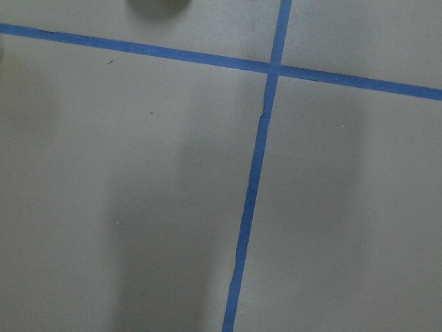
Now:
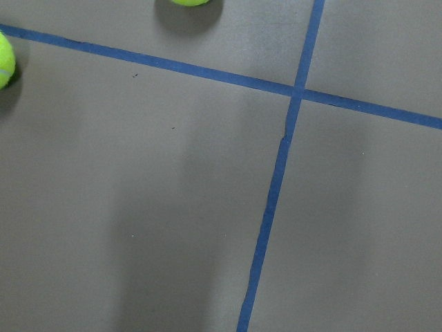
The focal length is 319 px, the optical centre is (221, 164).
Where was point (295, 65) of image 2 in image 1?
[270, 41]
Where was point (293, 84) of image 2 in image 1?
[268, 61]
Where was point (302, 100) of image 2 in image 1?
[279, 76]
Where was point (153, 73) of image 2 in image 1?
[128, 59]
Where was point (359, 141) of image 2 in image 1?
[338, 114]
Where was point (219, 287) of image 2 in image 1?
[206, 268]
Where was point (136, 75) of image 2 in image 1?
[111, 61]
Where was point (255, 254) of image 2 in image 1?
[240, 234]
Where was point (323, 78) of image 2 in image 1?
[299, 53]
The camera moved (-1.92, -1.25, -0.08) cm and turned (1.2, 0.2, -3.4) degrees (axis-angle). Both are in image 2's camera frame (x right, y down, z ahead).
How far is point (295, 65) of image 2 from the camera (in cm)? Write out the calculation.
Match in image 1: (270, 41)
Lens distortion: small
With the camera's turn undone = (270, 41) rotated by (-1.2, -0.2, 3.4) degrees = (275, 52)
Shift in x = 275 - 295 = -20 px
Pixels from centre = 275 - 221 = 54 px
Depth = (focal length × move right - pixels from centre × move ahead) / shift = (319 × (-1.92) - 54 × (-0.08)) / (-20) = (-612.48 - (-4.32)) / (-20) = -608.16 / (-20) = 30.4 cm
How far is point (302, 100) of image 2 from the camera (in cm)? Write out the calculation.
Match in image 1: (279, 76)
Lens distortion: small
With the camera's turn undone = (279, 76) rotated by (-1.2, -0.2, 3.4) degrees = (282, 87)
Shift in x = 282 - 302 = -20 px
Pixels from centre = 282 - 221 = 61 px
Depth = (focal length × move right - pixels from centre × move ahead) / shift = (319 × (-1.92) - 61 × (-0.08)) / (-20) = (-612.48 - (-4.88)) / (-20) = -607.6 / (-20) = 30.4 cm
